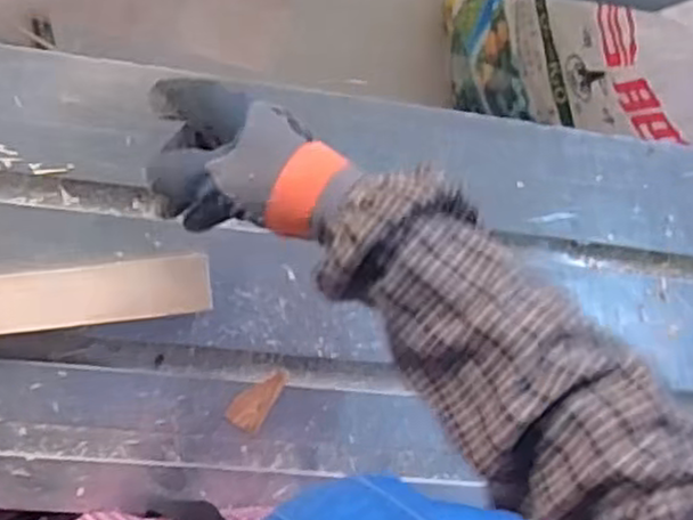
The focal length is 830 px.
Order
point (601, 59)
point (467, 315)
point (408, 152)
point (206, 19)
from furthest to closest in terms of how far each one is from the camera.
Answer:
point (601, 59)
point (408, 152)
point (206, 19)
point (467, 315)

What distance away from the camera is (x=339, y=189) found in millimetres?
430

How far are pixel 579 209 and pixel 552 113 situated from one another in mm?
426

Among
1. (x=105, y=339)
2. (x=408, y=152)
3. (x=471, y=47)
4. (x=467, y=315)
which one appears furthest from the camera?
(x=471, y=47)

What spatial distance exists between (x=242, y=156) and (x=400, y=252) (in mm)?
101

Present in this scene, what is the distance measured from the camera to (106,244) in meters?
0.558

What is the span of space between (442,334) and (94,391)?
268 millimetres

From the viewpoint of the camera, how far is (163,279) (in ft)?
1.816

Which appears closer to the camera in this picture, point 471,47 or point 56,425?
point 56,425

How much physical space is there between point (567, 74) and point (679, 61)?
0.672 feet

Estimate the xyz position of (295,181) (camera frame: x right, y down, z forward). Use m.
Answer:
(-0.027, -0.042, 0.438)

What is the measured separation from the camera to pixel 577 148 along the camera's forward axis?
0.655 meters

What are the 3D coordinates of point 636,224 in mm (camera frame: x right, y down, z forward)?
(223, -29, 670)

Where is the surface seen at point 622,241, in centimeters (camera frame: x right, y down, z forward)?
(21.1, -1.5, 66.6)

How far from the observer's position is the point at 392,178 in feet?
1.404

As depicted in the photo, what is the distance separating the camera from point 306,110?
0.594 metres

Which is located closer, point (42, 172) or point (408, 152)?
point (42, 172)

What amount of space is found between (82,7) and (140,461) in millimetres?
308

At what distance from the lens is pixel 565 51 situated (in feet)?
3.233

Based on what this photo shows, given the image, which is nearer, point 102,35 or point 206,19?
point 102,35

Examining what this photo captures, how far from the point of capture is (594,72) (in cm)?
93.1

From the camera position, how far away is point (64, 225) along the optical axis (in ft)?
1.817

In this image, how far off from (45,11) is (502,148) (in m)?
0.358
